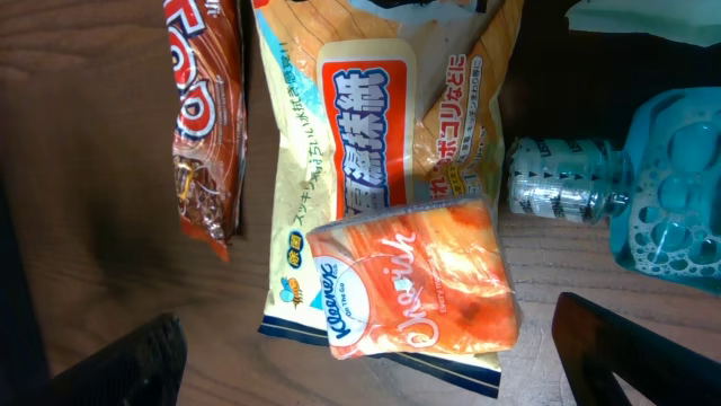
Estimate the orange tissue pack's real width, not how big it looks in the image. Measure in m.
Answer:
0.068 metres
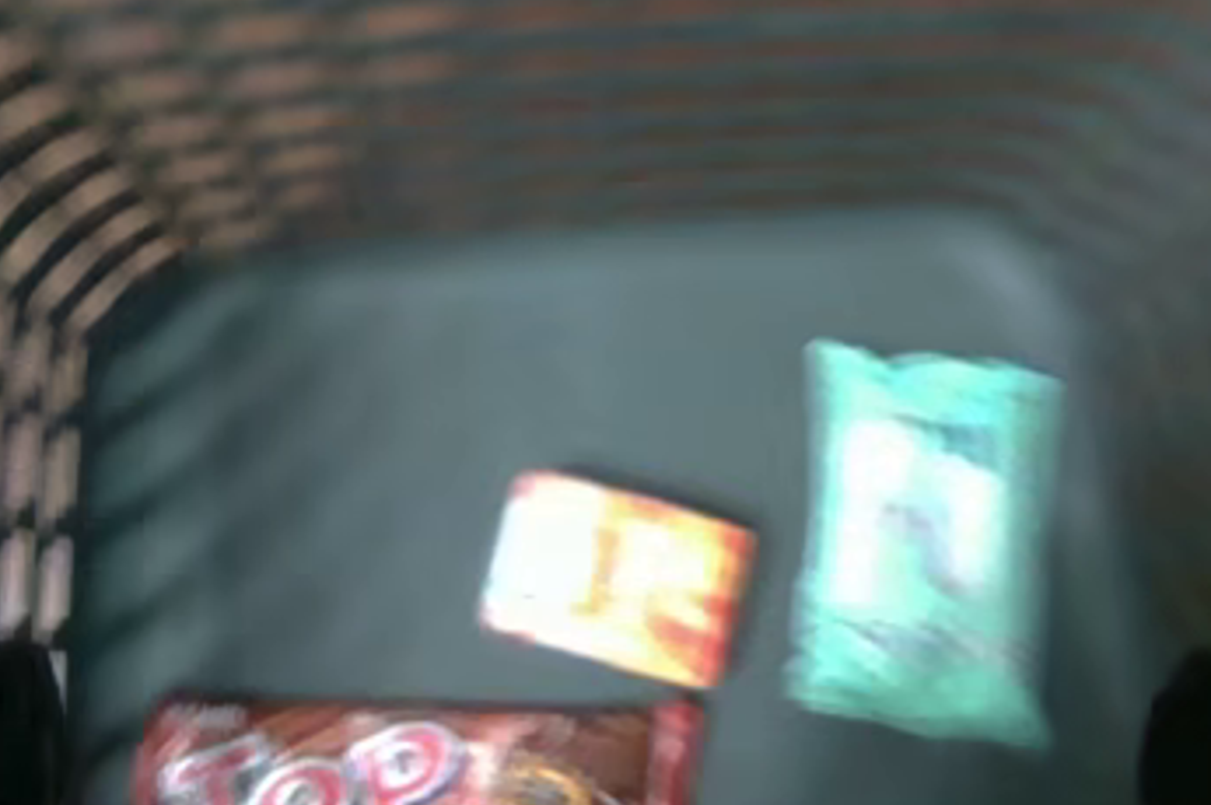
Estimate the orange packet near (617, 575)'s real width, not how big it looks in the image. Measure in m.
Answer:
0.056 metres
